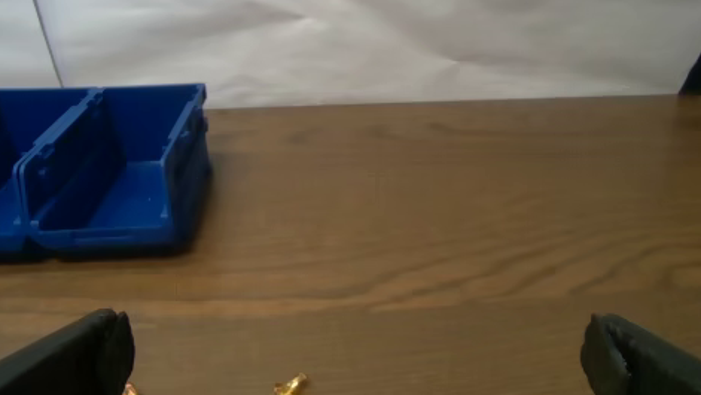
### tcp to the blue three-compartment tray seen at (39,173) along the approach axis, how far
22.0 centimetres

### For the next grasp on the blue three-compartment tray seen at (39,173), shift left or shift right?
left

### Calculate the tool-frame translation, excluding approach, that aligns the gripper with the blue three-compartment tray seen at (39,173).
left: 23.1 centimetres; down: 9.2 centimetres

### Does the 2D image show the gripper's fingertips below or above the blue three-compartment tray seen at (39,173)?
below

